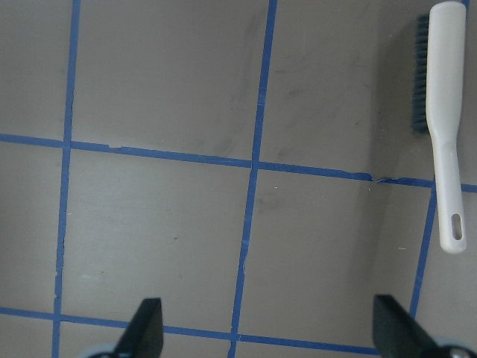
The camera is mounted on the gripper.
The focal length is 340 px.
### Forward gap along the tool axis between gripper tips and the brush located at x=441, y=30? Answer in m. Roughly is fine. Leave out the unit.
0.24

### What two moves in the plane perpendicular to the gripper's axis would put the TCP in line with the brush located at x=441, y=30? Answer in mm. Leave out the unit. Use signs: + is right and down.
(+210, -202)

